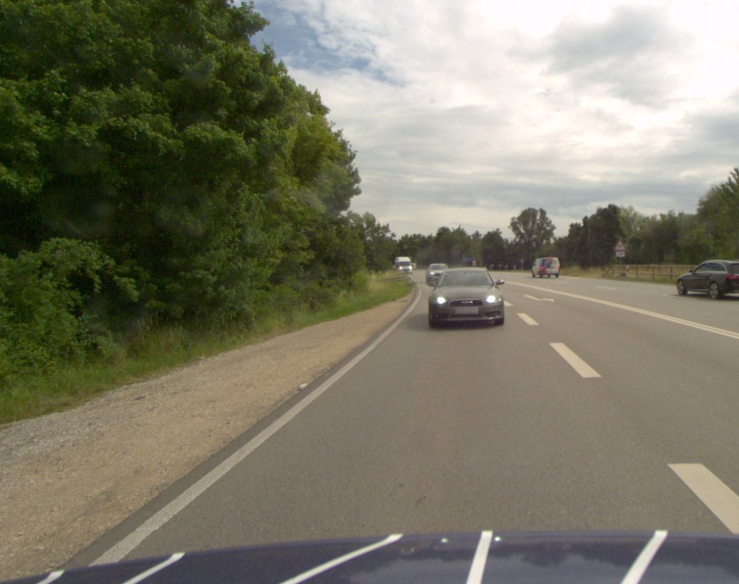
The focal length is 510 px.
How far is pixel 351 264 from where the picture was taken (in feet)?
87.1

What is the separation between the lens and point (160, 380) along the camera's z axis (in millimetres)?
10261

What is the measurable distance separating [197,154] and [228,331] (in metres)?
5.01

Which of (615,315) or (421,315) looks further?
(421,315)

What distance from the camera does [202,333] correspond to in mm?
13900

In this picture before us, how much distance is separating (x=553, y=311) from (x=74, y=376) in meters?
12.1

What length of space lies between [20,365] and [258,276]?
5.80m

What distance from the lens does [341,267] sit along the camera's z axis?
25.5 meters

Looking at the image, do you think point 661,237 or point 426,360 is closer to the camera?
point 426,360

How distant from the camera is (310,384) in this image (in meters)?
8.20

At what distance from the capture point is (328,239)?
920 inches

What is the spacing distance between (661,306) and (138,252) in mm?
15452

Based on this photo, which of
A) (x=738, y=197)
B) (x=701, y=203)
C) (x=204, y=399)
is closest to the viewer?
(x=204, y=399)

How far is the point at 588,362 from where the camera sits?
305 inches

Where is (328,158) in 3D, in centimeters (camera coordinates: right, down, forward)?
(-154, -585, 2342)

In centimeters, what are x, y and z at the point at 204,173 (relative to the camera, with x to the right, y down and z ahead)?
(-361, -277, 1310)

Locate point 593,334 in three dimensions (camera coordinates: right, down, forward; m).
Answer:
(5.03, 0.97, 10.76)

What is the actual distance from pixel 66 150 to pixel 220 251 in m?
5.06

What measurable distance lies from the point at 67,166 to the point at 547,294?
19.4 metres

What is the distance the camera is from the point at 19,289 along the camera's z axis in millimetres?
9867

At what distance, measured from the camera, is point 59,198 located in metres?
12.8

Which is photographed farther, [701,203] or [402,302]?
[701,203]

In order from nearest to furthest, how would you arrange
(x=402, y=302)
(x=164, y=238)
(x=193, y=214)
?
(x=164, y=238) → (x=193, y=214) → (x=402, y=302)
